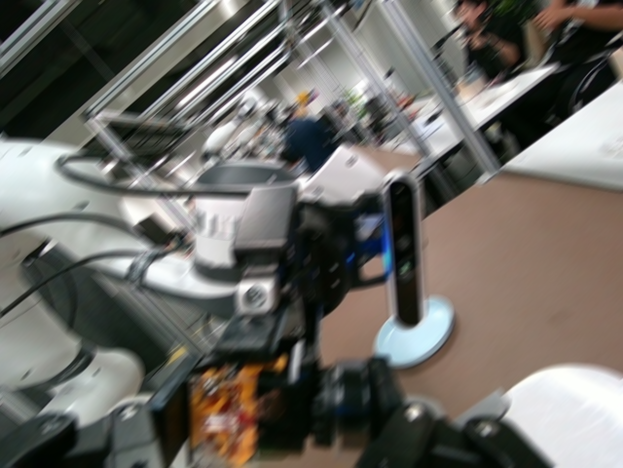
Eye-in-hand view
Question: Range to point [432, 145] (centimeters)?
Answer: 205.2

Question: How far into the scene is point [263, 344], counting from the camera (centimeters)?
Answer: 13.5

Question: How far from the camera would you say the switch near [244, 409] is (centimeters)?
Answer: 12.6

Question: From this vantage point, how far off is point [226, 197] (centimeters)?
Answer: 25.5

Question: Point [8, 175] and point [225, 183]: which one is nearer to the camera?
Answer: point [225, 183]

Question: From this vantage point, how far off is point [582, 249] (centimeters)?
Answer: 68.9

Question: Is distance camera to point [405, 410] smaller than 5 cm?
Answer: No

